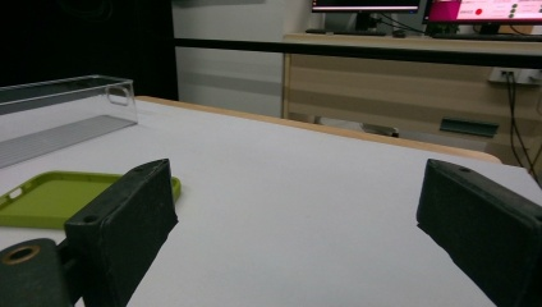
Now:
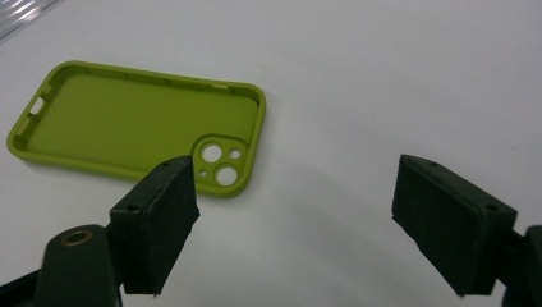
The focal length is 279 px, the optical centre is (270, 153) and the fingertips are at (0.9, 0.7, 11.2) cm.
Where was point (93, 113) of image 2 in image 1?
[58, 197]
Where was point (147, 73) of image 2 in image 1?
[105, 175]
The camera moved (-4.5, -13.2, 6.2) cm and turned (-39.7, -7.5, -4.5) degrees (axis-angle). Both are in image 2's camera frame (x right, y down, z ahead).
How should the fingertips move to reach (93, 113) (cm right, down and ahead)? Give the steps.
Same point in image 1: (58, 197)
Lens distortion: small
Without the rotation = (58, 197) rotated by (39.7, 7.5, 4.5) degrees = (88, -26)
Shift in y = -26 - 113 = -139 px
Pixels from centre = -26 - 153 = -179 px
Depth = (focal length * move down - pixels from centre * move ahead) / shift = (279 * (-13.2) - (-179) * 6.2) / (-139) = (-3682.8 - (-1109.8)) / (-139) = -2573 / (-139) = 18.5 cm
Right of the camera = (x - centre x) * depth / focal length = (93 - 270) * 18.5 / 279 = -11.7 cm
Down from the camera = (y - centre y) * depth / focal length = (113 - 153) * 18.5 / 279 = -2.7 cm
Offset = (right, down, depth) - fingertips = (-11.7, -2.7, 18.5) - (0.9, 0.7, 11.2) = (-12.6, -3.4, 7.3) cm
Between the fingers? no
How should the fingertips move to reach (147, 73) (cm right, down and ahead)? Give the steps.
Same point in image 1: (105, 175)
Lens distortion: small
Without the rotation = (105, 175) rotated by (39.7, 7.5, 4.5) degrees = (128, -52)
Shift in y = -52 - 73 = -125 px
Pixels from centre = -52 - 153 = -205 px
Depth = (focal length * move down - pixels from centre * move ahead) / shift = (279 * (-13.2) - (-205) * 6.2) / (-125) = (-3682.8 - (-1271)) / (-125) = -2411.8 / (-125) = 19.3 cm
Right of the camera = (x - centre x) * depth / focal length = (147 - 270) * 19.3 / 279 = -8.5 cm
Down from the camera = (y - centre y) * depth / focal length = (73 - 153) * 19.3 / 279 = -5.5 cm
Offset = (right, down, depth) - fingertips = (-8.5, -5.5, 19.3) - (0.9, 0.7, 11.2) = (-9.4, -6.2, 8.1) cm
Between the fingers? no
